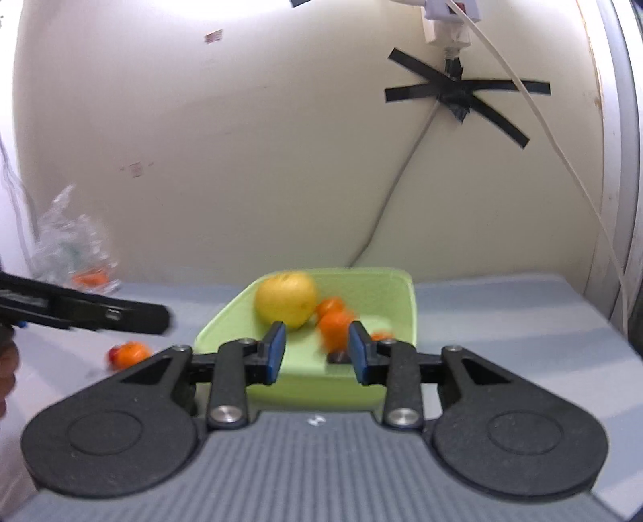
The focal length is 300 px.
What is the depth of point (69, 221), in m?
0.489
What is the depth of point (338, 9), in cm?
28.6
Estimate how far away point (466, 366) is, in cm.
7.9
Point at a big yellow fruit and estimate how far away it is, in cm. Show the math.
Pixel: (286, 298)
Endpoints: (254, 300), (317, 300)
Size in the image = 317 - 254 = 63 px
Physical size ≈ 6.6 cm
Depth = focal length × physical size / size in the image = 300 × 6.6 / 63 = 31.4 cm
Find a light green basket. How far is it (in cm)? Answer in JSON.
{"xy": [380, 296], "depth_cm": 31.8}
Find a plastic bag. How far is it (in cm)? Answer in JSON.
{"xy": [70, 256], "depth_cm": 48.5}
